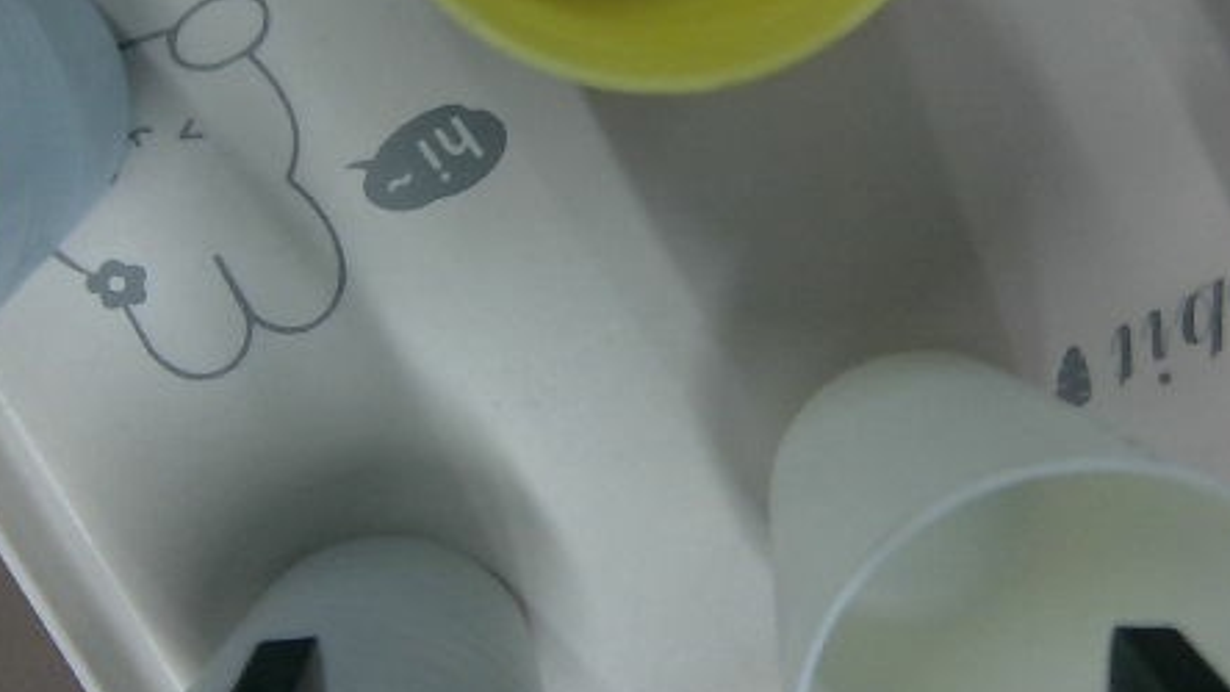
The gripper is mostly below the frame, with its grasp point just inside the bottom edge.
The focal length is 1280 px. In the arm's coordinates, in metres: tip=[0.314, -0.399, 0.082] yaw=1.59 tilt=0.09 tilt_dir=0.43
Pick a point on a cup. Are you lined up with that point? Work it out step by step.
Cup: at (968, 530)
Where the gripper would land: (657, 416)
Gap right in the picture ≈ 0.061 m
Gap up in the picture ≈ -0.024 m
Picture right, in the arm's axes = (cos(yaw), sin(yaw)) = (cos(1.59), sin(1.59)) = (-0.019, 1.000)
Picture up, in the arm's axes = (-sin(yaw), cos(yaw)) = (-1.000, -0.019)
Move = gap right × picture right + gap up × picture up = 0.061 × (-0.019, 1.000) + (-0.024) × (-1.000, -0.019) = (0.023, 0.061) m
New position = tip + move = (0.314, -0.399) + (0.023, 0.061) = (0.337, -0.338) m
Distance to move = √(0.023² + 0.061²) = 0.065 m
Lined up (within 0.02 m)? 0.065 ≥ 0.02, so no
